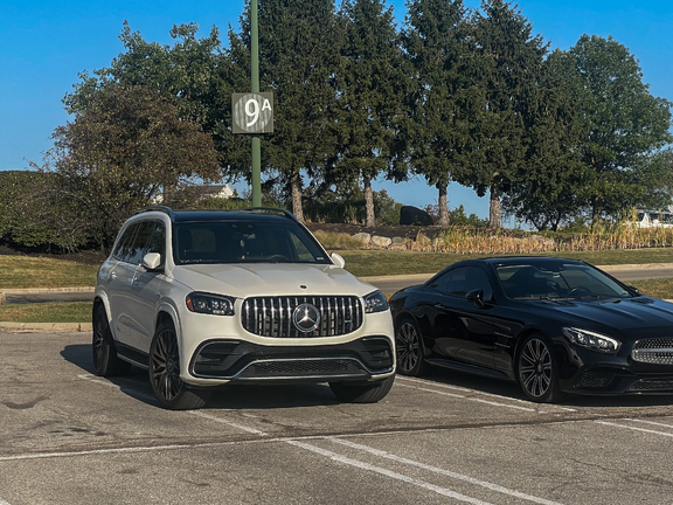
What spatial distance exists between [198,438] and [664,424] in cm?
400

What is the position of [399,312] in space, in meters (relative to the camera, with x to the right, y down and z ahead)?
(0.78, 0.75, 12.05)

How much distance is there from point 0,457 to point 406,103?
153 ft

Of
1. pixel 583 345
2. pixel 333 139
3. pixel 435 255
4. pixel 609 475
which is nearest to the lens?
pixel 609 475

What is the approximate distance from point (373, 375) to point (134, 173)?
23.7 m

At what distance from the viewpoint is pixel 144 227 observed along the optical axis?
10960 mm

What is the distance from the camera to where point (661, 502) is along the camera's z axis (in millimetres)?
5771

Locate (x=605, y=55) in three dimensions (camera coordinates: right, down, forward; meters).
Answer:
(17.32, -12.66, 61.71)

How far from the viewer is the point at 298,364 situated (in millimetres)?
8411

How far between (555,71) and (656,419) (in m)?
51.3

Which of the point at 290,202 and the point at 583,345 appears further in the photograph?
the point at 290,202

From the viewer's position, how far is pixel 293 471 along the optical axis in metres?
6.54

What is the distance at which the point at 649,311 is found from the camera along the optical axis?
9740 mm

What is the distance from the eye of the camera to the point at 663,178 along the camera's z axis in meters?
60.8

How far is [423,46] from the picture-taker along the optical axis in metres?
54.0

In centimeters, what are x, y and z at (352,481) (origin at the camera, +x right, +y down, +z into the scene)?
(10, 149, 629)

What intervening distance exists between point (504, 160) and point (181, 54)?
2110cm

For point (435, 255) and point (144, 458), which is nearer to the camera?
point (144, 458)

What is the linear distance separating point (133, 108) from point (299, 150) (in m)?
16.4

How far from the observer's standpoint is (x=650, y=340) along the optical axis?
9.08m

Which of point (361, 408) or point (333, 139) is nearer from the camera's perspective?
point (361, 408)

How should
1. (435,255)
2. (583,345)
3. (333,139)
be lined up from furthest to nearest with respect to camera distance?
(333,139) > (435,255) > (583,345)

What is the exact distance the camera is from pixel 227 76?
2126 inches
